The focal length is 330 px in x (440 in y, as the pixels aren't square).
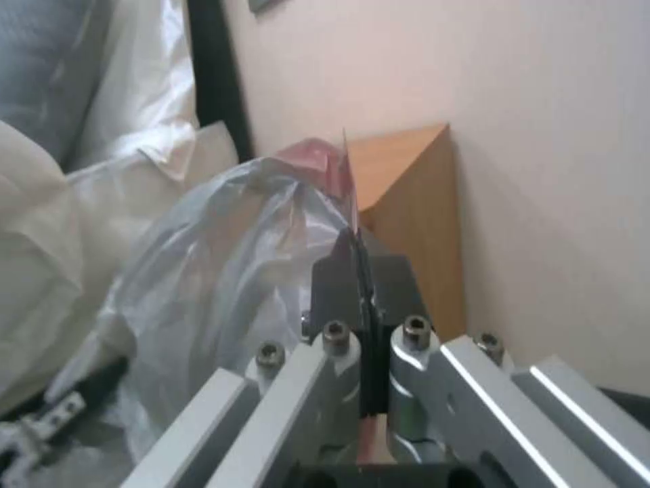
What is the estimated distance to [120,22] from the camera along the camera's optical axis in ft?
2.186

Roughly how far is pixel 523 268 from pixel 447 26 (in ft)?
1.126

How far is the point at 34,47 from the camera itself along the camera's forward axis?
1.757 feet

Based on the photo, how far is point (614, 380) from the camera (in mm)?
573

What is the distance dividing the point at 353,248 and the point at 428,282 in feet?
1.224

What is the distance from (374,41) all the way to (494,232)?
0.342 metres

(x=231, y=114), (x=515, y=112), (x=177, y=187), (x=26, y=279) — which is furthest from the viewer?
(x=231, y=114)

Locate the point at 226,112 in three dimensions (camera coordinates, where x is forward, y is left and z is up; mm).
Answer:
(787, 238, 236)

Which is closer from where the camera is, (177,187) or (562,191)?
(562,191)

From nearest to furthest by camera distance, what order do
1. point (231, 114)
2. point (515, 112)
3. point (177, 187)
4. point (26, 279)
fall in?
point (26, 279)
point (515, 112)
point (177, 187)
point (231, 114)

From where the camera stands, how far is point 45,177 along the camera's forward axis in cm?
41.8

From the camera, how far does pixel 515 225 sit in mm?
572

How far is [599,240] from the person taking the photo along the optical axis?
516mm

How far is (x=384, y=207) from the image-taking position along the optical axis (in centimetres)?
35.6

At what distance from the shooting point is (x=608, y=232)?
20.00 inches

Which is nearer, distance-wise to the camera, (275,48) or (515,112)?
(515,112)

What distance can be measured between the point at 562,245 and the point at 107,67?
0.889 m

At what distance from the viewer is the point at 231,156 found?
79.1 centimetres

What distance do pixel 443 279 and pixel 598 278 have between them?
255mm

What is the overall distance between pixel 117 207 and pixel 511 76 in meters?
0.666

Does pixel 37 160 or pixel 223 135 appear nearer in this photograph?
pixel 37 160

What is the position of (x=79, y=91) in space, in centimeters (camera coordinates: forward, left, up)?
(60.4, 45.7, 21.1)

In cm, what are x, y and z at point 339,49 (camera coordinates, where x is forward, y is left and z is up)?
(64.2, -2.7, 28.5)
